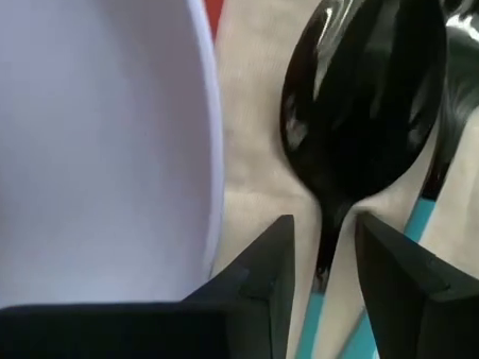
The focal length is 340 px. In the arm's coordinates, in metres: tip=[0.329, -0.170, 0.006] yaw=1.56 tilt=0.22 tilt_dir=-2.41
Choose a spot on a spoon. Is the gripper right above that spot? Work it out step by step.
Spoon: at (363, 92)
Where the gripper would land: (321, 224)
Gap right in the image ≈ 0.012 m
Gap up in the image ≈ 0.042 m
Image right, in the arm's axes = (cos(yaw), sin(yaw)) = (cos(1.56), sin(1.56)) = (0.011, 1.000)
Image up, in the arm's axes = (-sin(yaw), cos(yaw)) = (-1.000, 0.011)
Move = gap right · image right + gap up · image up = 0.012 · (0.011, 1.000) + 0.042 · (-1.000, 0.011) = (-0.042, 0.012) m
New position = tip + move = (0.329, -0.170) + (-0.042, 0.012) = (0.287, -0.158) m
Distance to move = √((-0.042)² + 0.012²) = 0.044 m
Lined up (within 0.02 m)? 0.044 ≥ 0.02, so no
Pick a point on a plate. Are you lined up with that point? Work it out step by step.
Plate: at (72, 136)
Where the gripper would land: (321, 224)
Gap right in the image ≈ -0.083 m
Gap up in the image ≈ 0.028 m
Image right, in the arm's axes = (cos(yaw), sin(yaw)) = (cos(1.56), sin(1.56)) = (0.011, 1.000)
Image up, in the arm's axes = (-sin(yaw), cos(yaw)) = (-1.000, 0.011)
Move = gap right · image right + gap up · image up = -0.083 · (0.011, 1.000) + 0.028 · (-1.000, 0.011) = (-0.029, -0.083) m
New position = tip + move = (0.329, -0.170) + (-0.029, -0.083) = (0.300, -0.253) m
Distance to move = √((-0.029)² + (-0.083)²) = 0.088 m
Lined up (within 0.02 m)? 0.088 ≥ 0.02, so no
